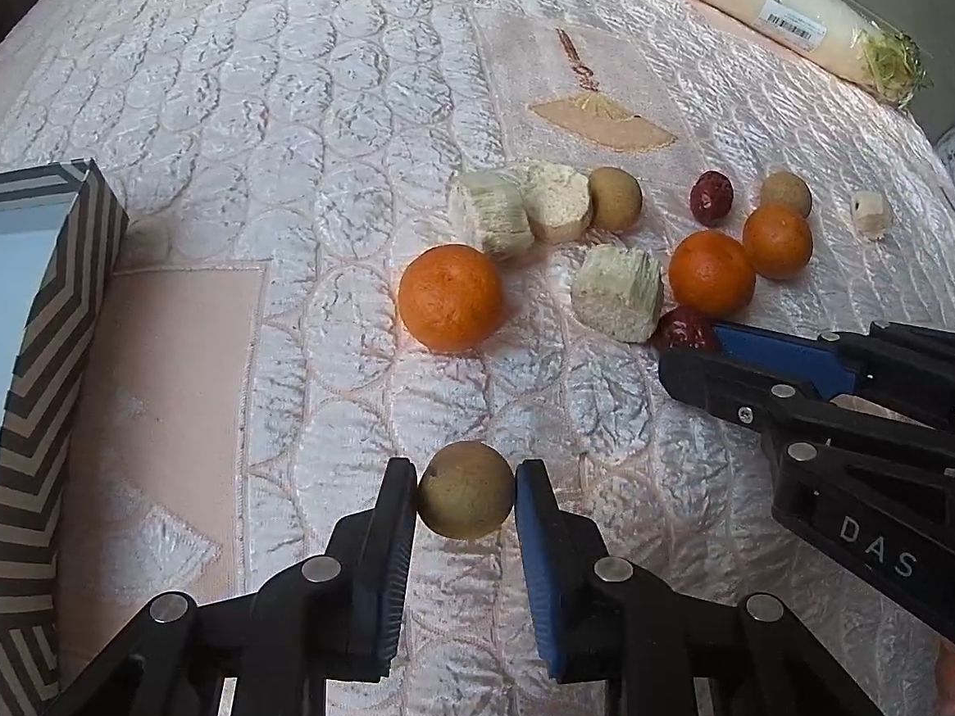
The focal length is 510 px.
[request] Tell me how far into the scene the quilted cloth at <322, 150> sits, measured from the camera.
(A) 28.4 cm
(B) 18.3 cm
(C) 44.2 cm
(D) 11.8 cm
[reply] B
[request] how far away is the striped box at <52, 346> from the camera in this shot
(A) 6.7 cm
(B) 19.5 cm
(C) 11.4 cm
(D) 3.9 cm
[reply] C
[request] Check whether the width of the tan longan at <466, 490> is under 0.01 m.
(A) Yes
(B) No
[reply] B
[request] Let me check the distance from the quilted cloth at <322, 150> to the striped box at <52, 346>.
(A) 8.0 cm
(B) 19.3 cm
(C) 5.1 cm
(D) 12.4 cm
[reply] D
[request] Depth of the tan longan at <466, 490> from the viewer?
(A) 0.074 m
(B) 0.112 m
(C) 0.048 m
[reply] B
